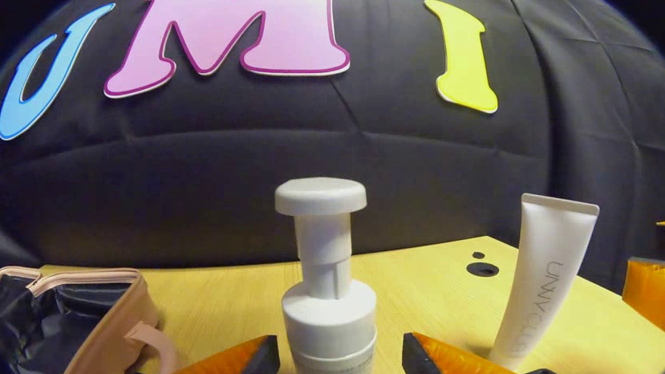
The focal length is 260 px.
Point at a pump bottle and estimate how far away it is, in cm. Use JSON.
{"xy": [328, 313], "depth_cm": 10.0}
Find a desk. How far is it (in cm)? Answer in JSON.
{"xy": [403, 289], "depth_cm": 35.1}
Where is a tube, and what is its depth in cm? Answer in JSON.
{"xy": [542, 281], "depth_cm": 13.5}
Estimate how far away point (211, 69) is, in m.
0.252
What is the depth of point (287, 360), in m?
0.212
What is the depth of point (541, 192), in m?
0.562
